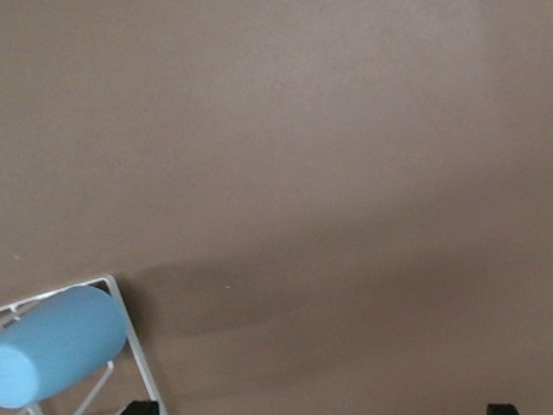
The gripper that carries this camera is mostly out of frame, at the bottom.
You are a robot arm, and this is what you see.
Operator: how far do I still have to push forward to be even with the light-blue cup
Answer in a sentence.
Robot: To be level with the light-blue cup, the gripper must still advance 30.5 centimeters.
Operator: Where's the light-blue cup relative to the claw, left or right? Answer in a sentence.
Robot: From the hand's current position, the light-blue cup is to the left.
